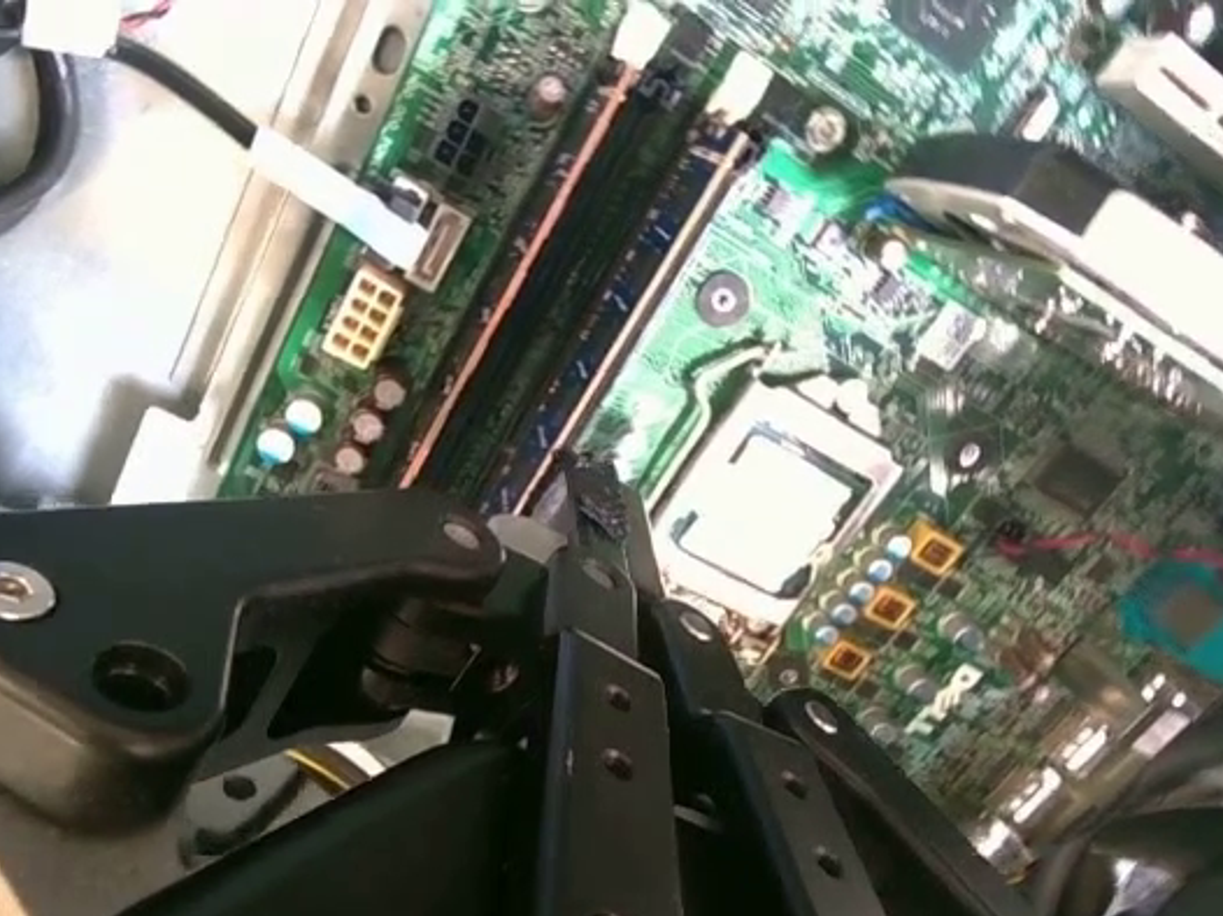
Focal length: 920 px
I need the green motherboard at (621, 342) at the black fan. Do I move it left or right in the picture?
right
Given that the black fan won't move, must the square processor socket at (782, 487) go left or right to reach it?
right
With the black fan as the fixed target, is the green motherboard at (621, 342) moved down or up in the image?
down
Looking at the gripper camera image, is the square processor socket narrower than 31 mm? Reply YES or NO.
NO
Against the black fan, is the square processor socket down or up in the picture?
up
